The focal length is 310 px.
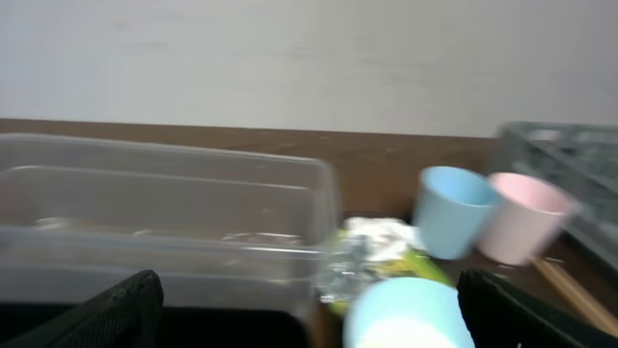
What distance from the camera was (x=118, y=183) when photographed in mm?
322

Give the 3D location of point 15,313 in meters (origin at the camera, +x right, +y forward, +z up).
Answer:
(-0.207, 0.218, -0.097)

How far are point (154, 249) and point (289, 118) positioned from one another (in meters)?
0.436

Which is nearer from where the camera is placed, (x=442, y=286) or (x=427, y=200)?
(x=442, y=286)

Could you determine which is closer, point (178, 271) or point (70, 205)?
point (178, 271)

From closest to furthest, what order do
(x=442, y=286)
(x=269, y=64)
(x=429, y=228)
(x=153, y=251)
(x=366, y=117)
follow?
(x=153, y=251)
(x=442, y=286)
(x=429, y=228)
(x=269, y=64)
(x=366, y=117)

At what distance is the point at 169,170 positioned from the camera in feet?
1.036

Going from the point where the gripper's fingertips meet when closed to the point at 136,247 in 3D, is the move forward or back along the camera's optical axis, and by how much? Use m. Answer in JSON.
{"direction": "forward", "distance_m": 0.111}

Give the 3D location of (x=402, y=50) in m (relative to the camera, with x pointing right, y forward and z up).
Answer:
(0.166, 0.573, 0.227)

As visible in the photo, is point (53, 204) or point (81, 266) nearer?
point (81, 266)

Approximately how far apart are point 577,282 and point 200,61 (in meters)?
0.606

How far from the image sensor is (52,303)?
0.246 meters

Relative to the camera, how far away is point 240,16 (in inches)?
20.12

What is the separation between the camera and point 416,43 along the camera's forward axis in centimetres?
57.0

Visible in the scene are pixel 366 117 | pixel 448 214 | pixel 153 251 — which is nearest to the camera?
pixel 153 251

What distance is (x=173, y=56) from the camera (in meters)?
0.526

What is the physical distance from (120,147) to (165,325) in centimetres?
18.0

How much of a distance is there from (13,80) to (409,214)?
0.663 m

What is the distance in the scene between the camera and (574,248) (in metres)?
0.361

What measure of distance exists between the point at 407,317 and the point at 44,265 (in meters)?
0.273

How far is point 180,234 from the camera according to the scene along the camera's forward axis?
33.7 centimetres

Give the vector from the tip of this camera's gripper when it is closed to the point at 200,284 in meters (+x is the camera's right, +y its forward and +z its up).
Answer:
(-0.080, 0.132, -0.046)

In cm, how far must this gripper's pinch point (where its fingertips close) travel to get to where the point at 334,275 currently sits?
18.4

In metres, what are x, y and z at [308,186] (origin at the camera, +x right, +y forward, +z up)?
(-0.003, 0.319, -0.012)

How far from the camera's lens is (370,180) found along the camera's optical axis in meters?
0.488

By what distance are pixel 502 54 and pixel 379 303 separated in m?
0.584

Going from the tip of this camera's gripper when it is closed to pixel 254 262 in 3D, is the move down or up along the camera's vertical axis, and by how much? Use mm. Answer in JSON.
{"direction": "down", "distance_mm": 26}
